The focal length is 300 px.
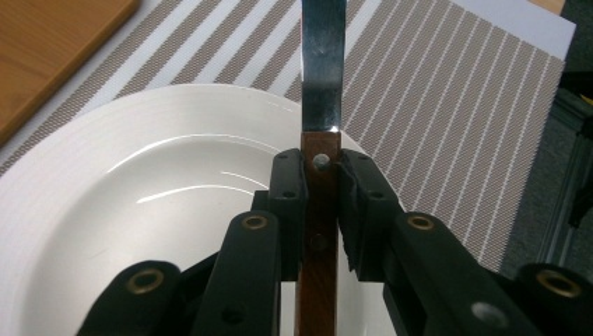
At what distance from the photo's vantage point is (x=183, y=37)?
0.21m

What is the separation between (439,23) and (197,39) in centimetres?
18.7

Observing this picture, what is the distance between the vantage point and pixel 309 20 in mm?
95

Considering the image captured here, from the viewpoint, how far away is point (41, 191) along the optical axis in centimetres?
14.1

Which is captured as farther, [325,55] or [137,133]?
[137,133]

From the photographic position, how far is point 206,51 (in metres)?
0.21

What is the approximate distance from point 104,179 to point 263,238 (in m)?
0.12

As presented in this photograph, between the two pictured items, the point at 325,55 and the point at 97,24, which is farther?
the point at 97,24

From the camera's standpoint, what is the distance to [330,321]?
100mm

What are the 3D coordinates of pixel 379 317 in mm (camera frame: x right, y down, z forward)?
(41, 72, 147)

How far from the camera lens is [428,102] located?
21.6 centimetres

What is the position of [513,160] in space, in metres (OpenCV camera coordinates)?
(0.154, -0.006, 0.212)

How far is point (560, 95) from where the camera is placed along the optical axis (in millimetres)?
1076

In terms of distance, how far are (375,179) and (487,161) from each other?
164 mm

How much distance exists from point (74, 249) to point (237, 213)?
81 mm

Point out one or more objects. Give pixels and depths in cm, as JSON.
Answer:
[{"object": "plate", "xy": [140, 210], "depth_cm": 16.4}, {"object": "knife", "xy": [322, 84], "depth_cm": 9.7}]

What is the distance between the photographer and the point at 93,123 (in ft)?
0.50

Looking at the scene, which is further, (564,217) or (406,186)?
(564,217)
